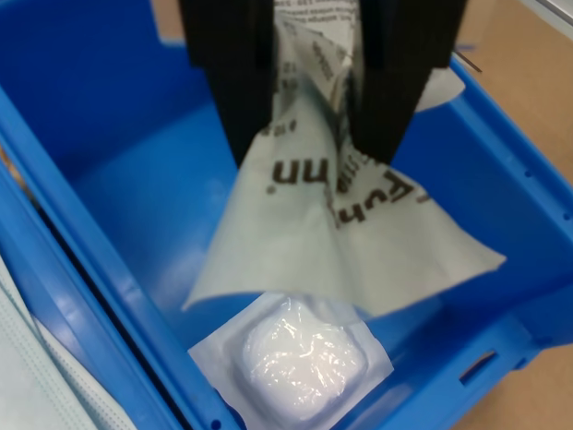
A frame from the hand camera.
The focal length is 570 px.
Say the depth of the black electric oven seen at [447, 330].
no black electric oven in view
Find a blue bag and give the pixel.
can't see any blue bag
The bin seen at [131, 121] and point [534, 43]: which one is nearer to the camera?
the bin seen at [131, 121]
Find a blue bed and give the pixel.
no blue bed in this image
